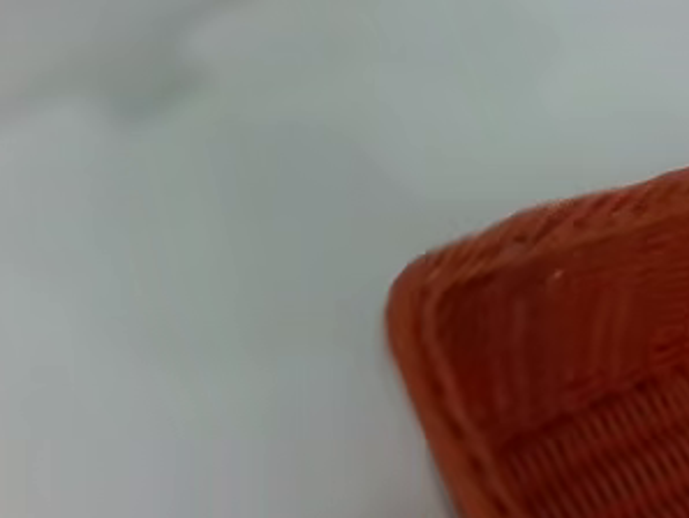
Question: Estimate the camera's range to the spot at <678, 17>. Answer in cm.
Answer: 67.2 cm

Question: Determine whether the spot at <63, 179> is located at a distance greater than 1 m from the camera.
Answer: no

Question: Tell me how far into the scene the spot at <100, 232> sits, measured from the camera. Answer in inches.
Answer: 20.8 in

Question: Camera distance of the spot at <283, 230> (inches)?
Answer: 21.4 in

